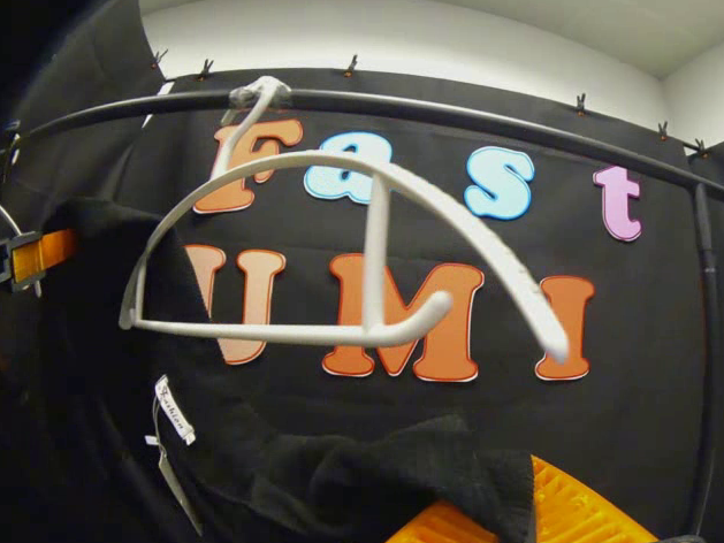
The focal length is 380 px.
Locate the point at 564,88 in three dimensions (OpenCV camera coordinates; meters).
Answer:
(1.094, -1.310, 1.735)

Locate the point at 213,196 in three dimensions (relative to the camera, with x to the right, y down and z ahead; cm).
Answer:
(-46.2, -24.1, 101.4)

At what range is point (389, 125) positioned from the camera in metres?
1.118

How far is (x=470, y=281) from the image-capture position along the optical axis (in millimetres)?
872

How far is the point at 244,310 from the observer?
905mm

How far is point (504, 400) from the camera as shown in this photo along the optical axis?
0.772 metres

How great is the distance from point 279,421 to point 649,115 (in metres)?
2.783

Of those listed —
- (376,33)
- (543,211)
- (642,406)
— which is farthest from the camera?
(376,33)

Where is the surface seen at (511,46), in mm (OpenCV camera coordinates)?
(741, -1603, 1753)

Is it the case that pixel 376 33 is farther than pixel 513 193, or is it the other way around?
pixel 376 33

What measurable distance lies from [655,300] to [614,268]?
0.193 m

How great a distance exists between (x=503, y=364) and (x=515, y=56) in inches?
80.21

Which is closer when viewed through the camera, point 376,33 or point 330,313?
point 330,313

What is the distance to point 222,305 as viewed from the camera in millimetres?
913

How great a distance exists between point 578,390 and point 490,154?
0.856 metres

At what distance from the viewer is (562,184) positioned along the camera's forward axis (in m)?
1.036

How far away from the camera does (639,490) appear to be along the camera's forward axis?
2.153 feet

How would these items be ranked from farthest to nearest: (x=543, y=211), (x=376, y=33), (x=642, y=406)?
(x=376, y=33) > (x=543, y=211) > (x=642, y=406)

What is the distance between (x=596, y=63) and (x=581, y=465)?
8.745 ft

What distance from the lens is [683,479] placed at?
643mm

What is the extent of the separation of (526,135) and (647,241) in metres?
1.057

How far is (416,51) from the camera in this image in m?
1.707

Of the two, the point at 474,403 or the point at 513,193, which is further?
the point at 513,193
